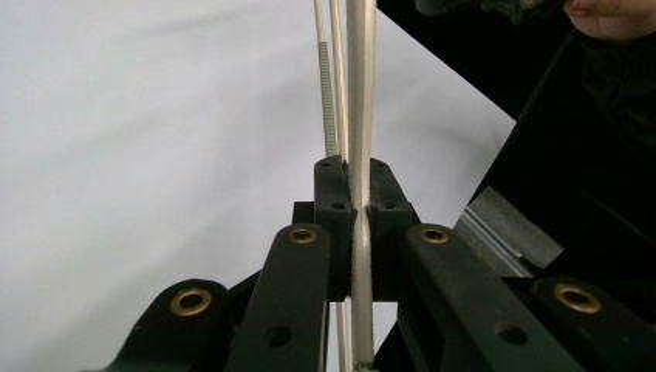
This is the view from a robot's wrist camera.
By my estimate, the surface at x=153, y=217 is 8.3 inches from the camera.
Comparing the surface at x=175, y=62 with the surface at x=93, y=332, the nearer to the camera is the surface at x=93, y=332.
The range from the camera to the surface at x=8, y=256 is 6.7 inches.
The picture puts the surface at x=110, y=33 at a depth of 10.8 inches.
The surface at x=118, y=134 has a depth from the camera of 9.1 inches.
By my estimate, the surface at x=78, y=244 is 7.3 inches from the camera.
